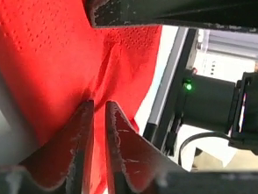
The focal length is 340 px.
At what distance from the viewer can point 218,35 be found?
0.787 m

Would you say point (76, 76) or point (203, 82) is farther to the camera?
point (203, 82)

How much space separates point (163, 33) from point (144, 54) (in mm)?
127

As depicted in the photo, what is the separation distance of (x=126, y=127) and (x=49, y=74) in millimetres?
30

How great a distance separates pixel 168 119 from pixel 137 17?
25.1 cm

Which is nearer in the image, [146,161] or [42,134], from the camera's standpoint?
[146,161]

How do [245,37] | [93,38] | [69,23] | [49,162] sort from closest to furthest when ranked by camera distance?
[49,162] < [69,23] < [93,38] < [245,37]

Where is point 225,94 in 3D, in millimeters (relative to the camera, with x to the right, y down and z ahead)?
(106, -4, 392)

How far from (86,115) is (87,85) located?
0.064 feet

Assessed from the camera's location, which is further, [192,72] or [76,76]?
[192,72]

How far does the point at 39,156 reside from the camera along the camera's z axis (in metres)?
0.087

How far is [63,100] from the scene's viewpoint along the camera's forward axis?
123 mm

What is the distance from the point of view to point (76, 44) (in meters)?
0.120

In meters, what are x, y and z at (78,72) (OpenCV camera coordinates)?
(-0.019, -0.010, 0.128)

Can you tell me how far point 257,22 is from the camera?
0.131 m

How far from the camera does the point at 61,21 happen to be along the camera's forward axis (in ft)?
0.345

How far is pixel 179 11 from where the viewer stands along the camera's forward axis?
13.0 cm

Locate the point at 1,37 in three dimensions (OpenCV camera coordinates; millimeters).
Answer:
(-32, -15, 82)

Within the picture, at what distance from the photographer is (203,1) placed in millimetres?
128

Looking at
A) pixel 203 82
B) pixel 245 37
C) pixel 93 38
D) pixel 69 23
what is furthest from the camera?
pixel 245 37

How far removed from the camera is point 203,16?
0.432 ft

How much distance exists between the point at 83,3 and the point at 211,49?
0.711 meters
